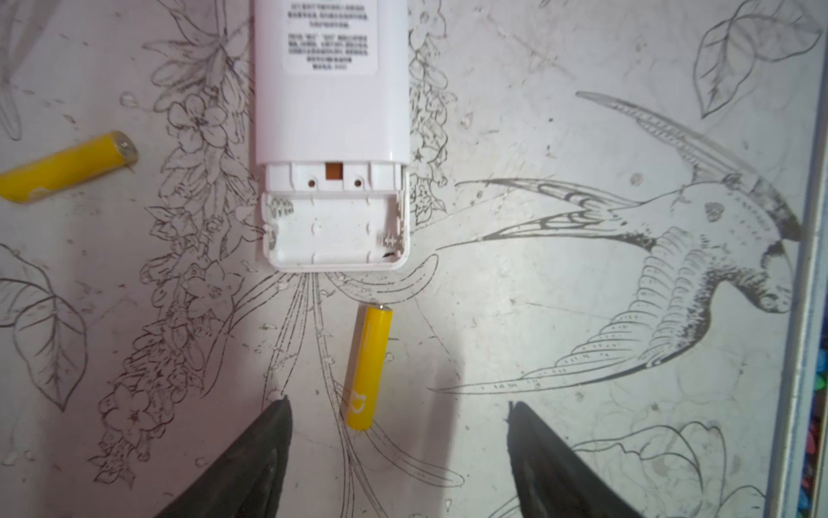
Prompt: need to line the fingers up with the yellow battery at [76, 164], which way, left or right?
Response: Left.

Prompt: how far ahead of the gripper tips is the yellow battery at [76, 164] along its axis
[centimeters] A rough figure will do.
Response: 4 cm.

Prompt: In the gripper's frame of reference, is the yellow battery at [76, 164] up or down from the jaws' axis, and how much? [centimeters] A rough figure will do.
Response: Up by 7 cm.

